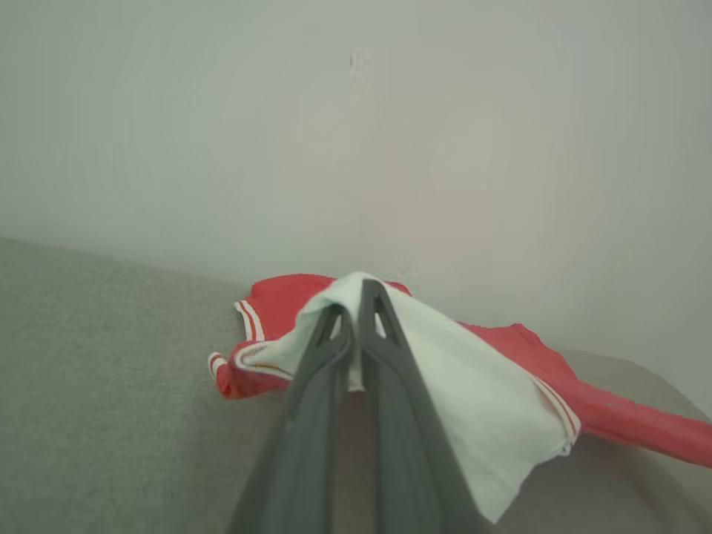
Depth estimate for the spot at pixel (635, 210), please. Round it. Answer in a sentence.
The camera sees the spot at pixel (635, 210) at a depth of 25 in.
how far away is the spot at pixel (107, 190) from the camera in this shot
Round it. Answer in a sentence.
The camera is separated from the spot at pixel (107, 190) by 19 in.
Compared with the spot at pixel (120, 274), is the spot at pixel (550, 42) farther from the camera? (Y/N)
Y.
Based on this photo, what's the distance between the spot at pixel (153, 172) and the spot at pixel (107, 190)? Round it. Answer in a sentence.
As the crow flies, the spot at pixel (153, 172) to the spot at pixel (107, 190) is 3 in.
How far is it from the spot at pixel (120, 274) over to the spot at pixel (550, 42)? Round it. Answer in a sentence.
Going straight from the spot at pixel (120, 274) to the spot at pixel (550, 42) covers 23 in.
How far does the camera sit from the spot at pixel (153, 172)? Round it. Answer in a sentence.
The spot at pixel (153, 172) has a depth from the camera of 19 in.
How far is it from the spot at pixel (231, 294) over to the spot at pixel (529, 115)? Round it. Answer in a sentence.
Measured point to point, the spot at pixel (231, 294) and the spot at pixel (529, 115) are 19 in apart.
